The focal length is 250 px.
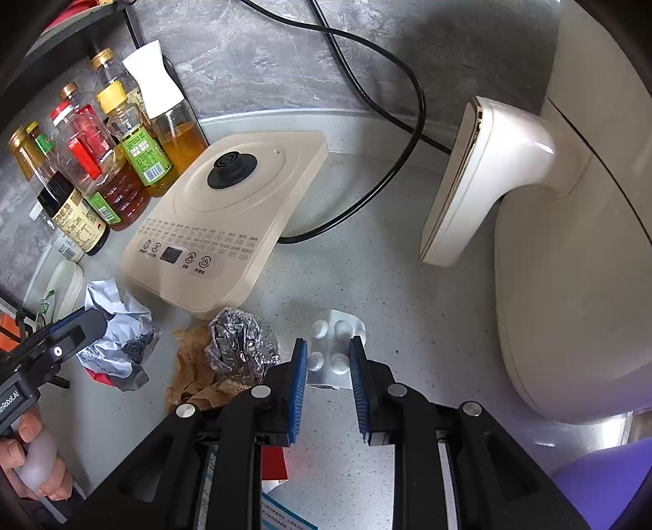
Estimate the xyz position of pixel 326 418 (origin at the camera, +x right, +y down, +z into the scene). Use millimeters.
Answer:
(0, 86, 139)

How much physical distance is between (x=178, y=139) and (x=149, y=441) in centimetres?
33.2

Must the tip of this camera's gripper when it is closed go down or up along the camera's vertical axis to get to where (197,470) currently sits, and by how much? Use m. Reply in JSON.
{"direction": "down", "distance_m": 0.019}

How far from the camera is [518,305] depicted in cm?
11.3

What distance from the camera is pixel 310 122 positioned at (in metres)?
0.246

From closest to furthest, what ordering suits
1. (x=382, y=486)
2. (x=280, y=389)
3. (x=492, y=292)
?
(x=280, y=389) → (x=382, y=486) → (x=492, y=292)

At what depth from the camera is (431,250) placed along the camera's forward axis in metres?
0.144

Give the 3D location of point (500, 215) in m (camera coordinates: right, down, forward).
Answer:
(0.137, -0.051, 0.157)

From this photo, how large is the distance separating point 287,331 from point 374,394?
0.102m

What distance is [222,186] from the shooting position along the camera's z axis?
21.8 cm

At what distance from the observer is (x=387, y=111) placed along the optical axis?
211 mm

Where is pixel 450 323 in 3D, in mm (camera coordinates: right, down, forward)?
(87, 30, 157)

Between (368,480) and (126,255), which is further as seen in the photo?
(126,255)

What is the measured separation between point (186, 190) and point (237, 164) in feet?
0.229

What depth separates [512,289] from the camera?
12.1cm

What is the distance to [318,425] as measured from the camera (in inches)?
5.42

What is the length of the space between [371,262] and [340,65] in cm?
20.1

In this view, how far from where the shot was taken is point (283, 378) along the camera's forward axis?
0.089 m

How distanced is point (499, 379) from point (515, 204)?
119mm

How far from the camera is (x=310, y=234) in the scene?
0.636 ft

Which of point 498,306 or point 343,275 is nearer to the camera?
point 498,306

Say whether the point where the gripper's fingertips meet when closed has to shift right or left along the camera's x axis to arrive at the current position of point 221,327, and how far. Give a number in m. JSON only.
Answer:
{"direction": "left", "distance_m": 0.062}

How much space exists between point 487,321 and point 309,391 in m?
0.135

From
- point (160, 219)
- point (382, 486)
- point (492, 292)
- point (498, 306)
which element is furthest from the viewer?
point (160, 219)

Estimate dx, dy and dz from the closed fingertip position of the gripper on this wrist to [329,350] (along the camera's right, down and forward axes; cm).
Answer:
(0.1, 0.1, 0.0)

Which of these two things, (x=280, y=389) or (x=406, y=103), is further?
(x=406, y=103)

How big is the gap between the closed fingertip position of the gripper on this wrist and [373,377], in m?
0.043
